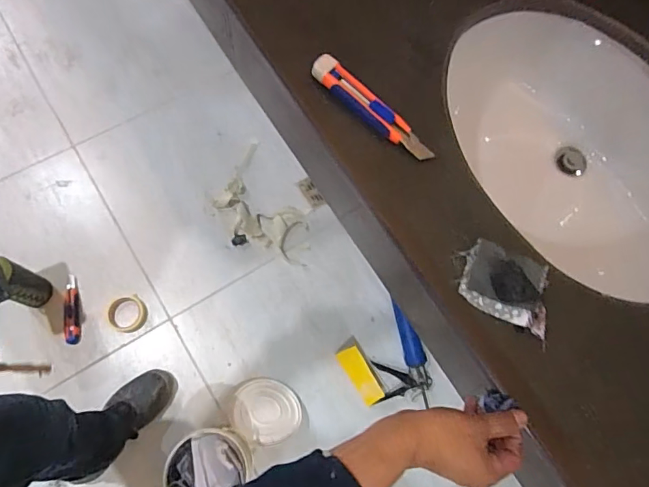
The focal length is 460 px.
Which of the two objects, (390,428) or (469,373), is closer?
(390,428)

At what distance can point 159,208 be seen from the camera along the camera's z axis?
1.388m

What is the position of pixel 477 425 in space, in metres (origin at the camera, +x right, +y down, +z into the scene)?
(0.146, 0.173, 0.440)

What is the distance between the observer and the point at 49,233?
133.1 centimetres

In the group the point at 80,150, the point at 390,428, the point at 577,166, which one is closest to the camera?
the point at 390,428

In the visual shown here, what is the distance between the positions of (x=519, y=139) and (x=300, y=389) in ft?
2.690

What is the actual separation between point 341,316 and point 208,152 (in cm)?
65.8

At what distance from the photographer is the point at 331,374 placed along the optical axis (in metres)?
1.229

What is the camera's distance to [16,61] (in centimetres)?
150.2

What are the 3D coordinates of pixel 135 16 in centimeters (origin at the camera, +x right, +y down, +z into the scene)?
(-64.1, -76.9, 157.0)

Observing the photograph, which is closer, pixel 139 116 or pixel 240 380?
pixel 240 380

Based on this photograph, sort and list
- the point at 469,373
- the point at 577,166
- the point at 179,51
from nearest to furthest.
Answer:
the point at 469,373, the point at 577,166, the point at 179,51

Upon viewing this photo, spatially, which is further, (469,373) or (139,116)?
(139,116)

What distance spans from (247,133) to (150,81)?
0.384 meters

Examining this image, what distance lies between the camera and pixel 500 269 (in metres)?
0.504

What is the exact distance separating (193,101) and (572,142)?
3.738ft

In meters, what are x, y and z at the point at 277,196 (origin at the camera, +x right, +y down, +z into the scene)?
(-0.141, -0.143, 1.402)

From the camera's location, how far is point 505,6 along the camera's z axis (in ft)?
2.138

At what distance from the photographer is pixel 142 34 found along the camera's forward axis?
156.3 cm

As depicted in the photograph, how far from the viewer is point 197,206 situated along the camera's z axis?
4.586 feet

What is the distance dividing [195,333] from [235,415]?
9.92 inches

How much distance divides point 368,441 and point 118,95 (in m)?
1.458

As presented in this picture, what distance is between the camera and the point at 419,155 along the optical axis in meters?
0.542
